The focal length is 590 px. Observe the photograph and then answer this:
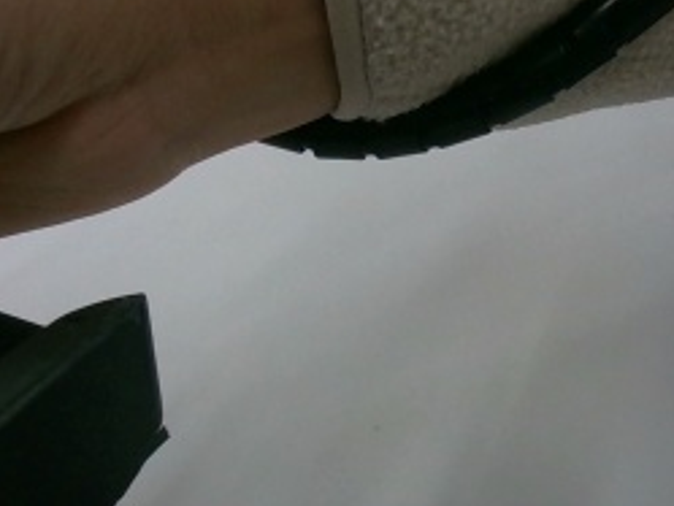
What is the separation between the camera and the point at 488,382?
23.7 cm

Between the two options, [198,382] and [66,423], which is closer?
[66,423]

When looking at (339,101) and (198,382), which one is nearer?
(339,101)

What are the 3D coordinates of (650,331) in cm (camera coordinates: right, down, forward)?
(13.6, 3.4, 24.1)

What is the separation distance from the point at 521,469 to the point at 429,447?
0.035 metres

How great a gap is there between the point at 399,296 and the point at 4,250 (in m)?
0.264

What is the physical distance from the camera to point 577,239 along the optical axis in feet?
0.980

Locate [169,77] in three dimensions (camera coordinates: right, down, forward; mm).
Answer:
(-21, -22, 76)

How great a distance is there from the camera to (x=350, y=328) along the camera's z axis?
0.913ft

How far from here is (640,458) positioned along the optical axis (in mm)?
197

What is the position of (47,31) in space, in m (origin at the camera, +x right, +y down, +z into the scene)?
(-0.030, -0.023, 0.065)

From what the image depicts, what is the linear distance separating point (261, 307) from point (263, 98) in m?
0.210

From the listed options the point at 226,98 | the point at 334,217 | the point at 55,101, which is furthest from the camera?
the point at 334,217

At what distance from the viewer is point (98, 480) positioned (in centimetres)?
9.5

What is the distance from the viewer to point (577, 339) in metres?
0.246

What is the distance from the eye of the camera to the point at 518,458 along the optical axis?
207mm

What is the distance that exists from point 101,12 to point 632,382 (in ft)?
0.740

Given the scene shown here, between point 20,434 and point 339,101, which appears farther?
point 339,101

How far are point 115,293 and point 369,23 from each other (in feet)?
0.911

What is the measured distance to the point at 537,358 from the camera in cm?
24.2

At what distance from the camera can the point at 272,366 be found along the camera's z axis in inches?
10.54

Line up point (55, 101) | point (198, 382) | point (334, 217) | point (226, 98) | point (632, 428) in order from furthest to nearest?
point (334, 217) → point (198, 382) → point (632, 428) → point (226, 98) → point (55, 101)

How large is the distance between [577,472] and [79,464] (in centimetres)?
17.1
